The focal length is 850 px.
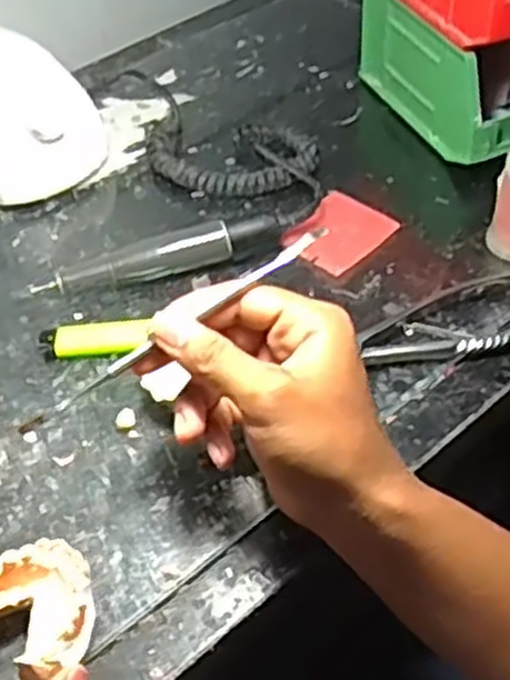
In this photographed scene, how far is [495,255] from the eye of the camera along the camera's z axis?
56.1cm

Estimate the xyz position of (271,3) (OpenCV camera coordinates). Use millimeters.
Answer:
(17, -313, 827)

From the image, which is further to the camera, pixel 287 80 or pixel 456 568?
pixel 287 80

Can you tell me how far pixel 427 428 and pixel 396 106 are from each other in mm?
317

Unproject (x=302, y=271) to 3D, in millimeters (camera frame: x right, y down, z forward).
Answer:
(32, -44, 563)

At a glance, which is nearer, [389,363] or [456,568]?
[456,568]

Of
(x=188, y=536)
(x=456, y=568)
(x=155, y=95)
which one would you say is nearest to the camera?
(x=456, y=568)

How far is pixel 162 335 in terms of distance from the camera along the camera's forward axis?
392 mm

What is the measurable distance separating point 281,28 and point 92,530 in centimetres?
53.3

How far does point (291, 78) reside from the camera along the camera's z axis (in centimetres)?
73.1

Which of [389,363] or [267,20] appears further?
[267,20]

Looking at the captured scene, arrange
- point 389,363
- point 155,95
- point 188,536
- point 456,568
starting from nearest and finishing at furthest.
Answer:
point 456,568
point 188,536
point 389,363
point 155,95

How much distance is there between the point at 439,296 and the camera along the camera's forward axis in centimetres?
53.4

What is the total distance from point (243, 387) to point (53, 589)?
13.1 centimetres

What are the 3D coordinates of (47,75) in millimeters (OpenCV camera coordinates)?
(-147, -187, 634)

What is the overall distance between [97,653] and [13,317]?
240 millimetres

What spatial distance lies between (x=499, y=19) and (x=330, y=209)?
0.525 ft

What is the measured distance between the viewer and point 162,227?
0.60m

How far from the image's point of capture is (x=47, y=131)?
611mm

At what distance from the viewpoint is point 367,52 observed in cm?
69.9

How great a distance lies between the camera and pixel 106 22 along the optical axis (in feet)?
2.64

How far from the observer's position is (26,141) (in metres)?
0.61

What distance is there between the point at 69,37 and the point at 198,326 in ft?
1.62
